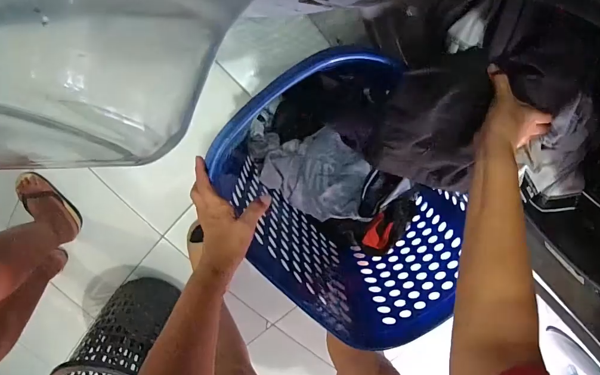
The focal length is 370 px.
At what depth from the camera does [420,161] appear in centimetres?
44.8

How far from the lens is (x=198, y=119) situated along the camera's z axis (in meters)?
0.81

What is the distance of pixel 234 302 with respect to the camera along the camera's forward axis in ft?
3.32

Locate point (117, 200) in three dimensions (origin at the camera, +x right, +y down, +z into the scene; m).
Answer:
(-0.477, 0.019, 0.872)

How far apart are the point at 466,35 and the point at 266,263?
0.39 m

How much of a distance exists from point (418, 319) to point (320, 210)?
0.955ft

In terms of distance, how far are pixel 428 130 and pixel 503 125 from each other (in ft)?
0.34

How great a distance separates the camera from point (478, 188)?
32.9 cm

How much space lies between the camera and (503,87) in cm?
35.4

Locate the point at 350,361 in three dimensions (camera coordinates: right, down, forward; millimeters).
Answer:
(83, 294, 570)

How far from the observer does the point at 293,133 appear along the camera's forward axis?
72.9cm

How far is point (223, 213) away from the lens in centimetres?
41.2

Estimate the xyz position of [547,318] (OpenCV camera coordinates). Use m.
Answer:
(0.626, 0.317, 0.734)

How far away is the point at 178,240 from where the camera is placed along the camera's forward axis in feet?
2.97

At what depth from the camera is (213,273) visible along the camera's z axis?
361 mm
